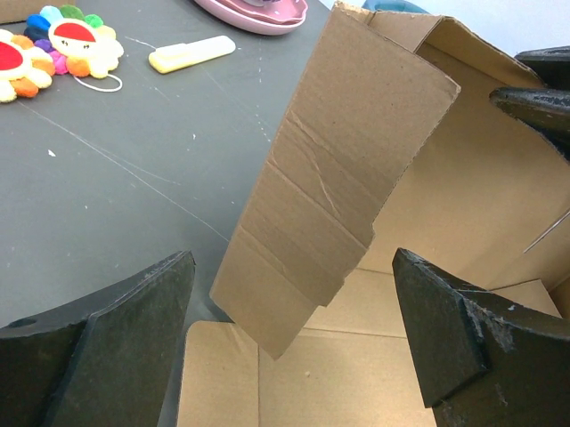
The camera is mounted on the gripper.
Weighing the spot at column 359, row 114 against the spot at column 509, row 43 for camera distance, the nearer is the spot at column 359, row 114.
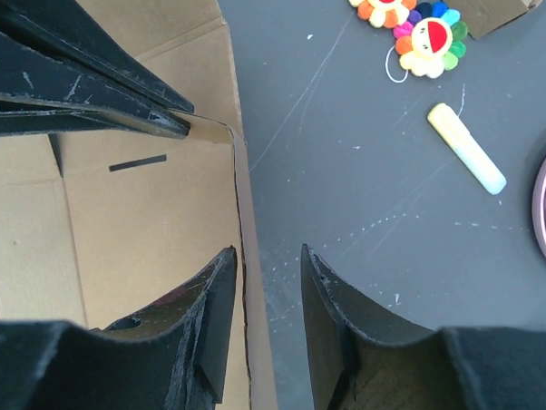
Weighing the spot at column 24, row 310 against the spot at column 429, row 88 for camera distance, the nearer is the spot at column 24, row 310.
